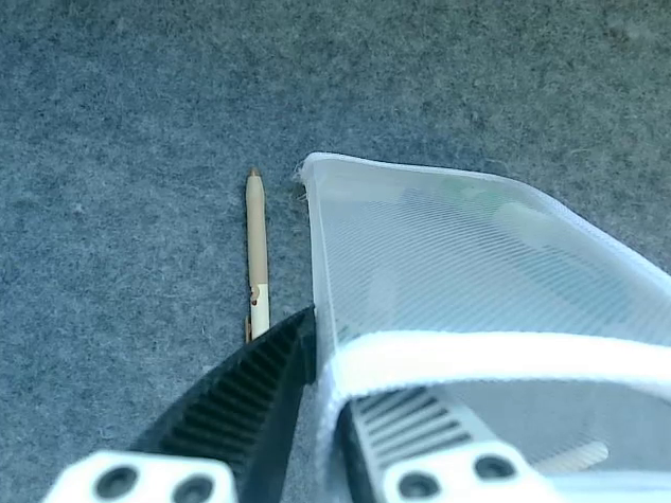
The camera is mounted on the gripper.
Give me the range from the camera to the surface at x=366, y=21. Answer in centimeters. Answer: about 29.4 cm
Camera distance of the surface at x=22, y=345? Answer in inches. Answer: about 11.2 in
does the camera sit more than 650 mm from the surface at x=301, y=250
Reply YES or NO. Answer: NO
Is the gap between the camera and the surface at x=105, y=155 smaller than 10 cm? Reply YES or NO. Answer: NO
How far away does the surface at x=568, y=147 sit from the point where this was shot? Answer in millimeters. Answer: about 293 mm
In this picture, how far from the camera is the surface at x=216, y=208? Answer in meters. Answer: about 0.289 m
